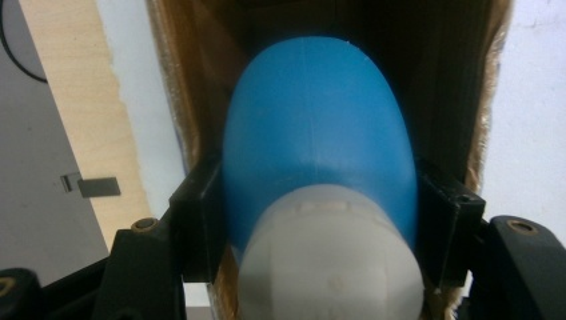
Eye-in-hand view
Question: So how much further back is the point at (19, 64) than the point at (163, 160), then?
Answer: Depth difference is 65.5 centimeters.

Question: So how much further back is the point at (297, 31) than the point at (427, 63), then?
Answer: Depth difference is 11.2 centimeters.

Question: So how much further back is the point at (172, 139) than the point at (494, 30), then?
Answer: Depth difference is 19.9 centimeters.

